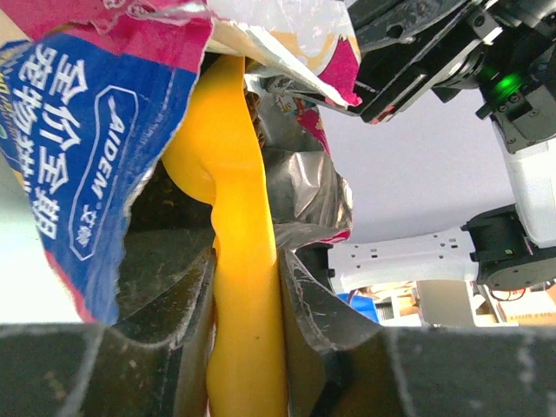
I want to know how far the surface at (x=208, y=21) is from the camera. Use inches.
approximately 4.8 in

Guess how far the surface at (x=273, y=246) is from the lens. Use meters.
approximately 0.129 m

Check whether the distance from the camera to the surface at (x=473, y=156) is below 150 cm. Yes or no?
yes

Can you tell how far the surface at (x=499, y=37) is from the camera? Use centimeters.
approximately 29.3 cm

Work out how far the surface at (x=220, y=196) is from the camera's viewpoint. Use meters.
approximately 0.137 m

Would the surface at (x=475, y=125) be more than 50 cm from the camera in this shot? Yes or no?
yes

